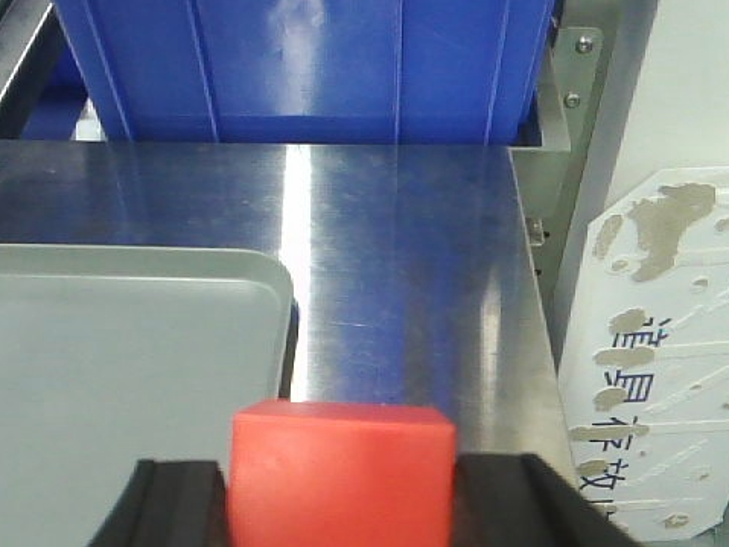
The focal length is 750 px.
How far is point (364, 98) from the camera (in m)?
0.54
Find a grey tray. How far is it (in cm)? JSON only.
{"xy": [20, 371], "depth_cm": 39.0}
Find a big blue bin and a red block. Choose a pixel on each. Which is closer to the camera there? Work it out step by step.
Big blue bin: at (324, 54), depth ≈ 51.7 cm
Red block: at (338, 485), depth ≈ 10.5 cm
Depths: 10.5 < 51.7
Closer to the camera: red block
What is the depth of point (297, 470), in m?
0.10
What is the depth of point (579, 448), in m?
1.07
